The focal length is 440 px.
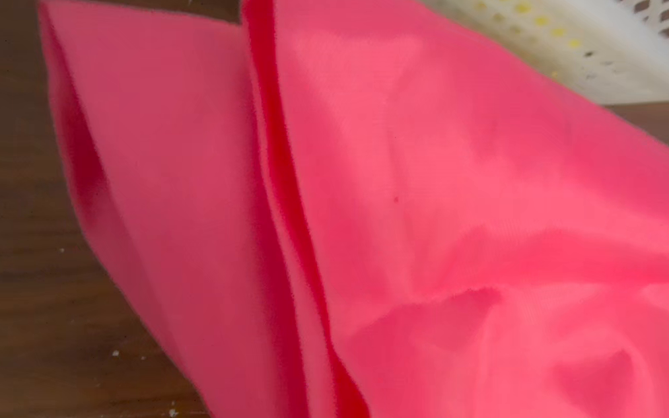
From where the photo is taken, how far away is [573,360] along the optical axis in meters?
0.124

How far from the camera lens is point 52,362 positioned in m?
0.165

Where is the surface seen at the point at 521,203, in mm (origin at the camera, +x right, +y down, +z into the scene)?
(42, -1, 100)

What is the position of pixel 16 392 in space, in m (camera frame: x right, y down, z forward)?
(-0.116, 0.063, 0.159)

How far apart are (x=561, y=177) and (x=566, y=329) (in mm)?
45

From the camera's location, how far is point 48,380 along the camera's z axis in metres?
0.163

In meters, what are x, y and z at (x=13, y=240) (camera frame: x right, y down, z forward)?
(-0.115, 0.012, 0.165)

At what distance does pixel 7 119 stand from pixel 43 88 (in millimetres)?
16

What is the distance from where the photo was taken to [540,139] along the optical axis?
10.1 cm

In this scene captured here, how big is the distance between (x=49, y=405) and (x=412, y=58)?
171 mm

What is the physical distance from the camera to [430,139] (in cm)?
9.2

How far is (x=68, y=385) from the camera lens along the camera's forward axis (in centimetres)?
16.6

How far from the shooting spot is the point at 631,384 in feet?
0.413

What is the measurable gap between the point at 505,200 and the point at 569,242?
0.023 meters

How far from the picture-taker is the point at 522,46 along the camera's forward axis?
0.204 meters

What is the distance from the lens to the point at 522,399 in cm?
11.6
